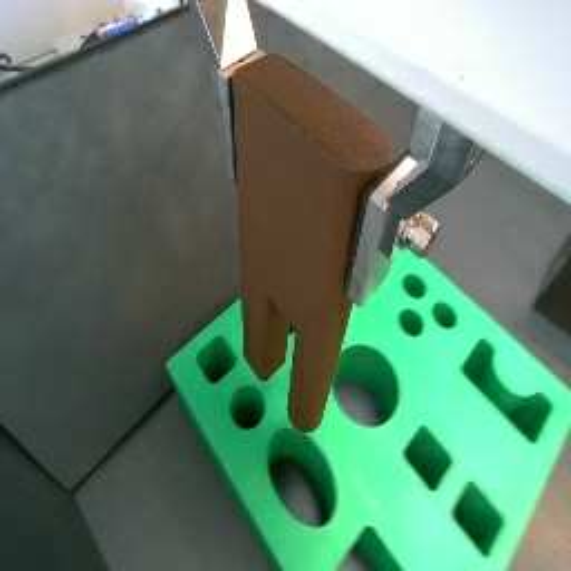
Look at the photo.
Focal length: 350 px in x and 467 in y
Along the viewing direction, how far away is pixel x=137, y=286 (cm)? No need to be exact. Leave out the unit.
29
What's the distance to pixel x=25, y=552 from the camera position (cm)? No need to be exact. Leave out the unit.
19
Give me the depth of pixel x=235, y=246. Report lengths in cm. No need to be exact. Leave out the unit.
34
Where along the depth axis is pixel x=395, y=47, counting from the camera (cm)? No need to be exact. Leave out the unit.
7
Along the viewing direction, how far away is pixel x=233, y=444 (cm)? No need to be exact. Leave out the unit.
24
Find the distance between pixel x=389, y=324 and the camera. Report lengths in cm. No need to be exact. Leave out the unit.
30
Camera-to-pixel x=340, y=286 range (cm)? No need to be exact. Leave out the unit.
14
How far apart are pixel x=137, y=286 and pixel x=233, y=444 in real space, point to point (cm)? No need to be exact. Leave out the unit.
13
